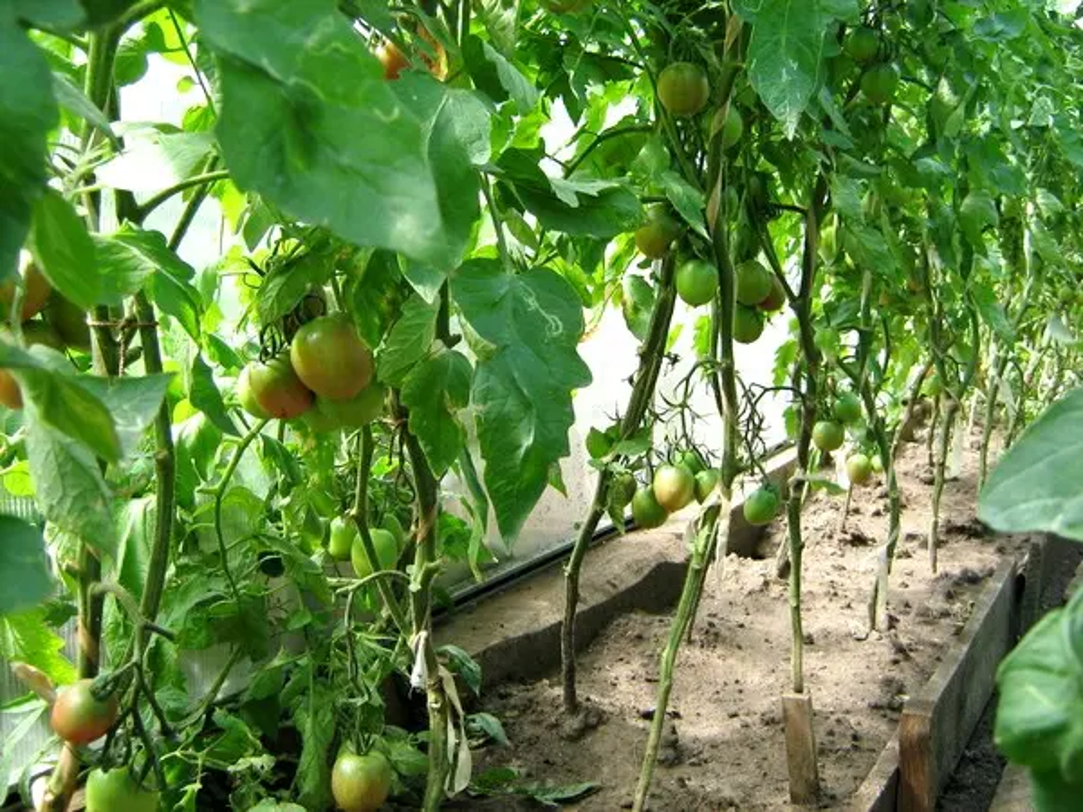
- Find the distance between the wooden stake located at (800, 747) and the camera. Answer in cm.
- The wooden stake located at (800, 747) appears at a camera distance of 227.2 centimeters.
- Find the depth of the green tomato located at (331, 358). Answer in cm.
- The camera sees the green tomato located at (331, 358) at a depth of 153.2 centimeters.
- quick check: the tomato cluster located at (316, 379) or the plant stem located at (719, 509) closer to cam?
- Between the tomato cluster located at (316, 379) and the plant stem located at (719, 509), the one that comes first in depth is the tomato cluster.
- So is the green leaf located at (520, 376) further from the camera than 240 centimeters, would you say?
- No.
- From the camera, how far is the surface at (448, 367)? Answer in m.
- The surface at (448, 367) has a depth from the camera of 1.471 meters.
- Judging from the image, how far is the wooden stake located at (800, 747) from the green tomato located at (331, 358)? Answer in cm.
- Measured in 3D, the distance from the wooden stake located at (800, 747) to the green tomato located at (331, 358) is 98.9 centimeters.
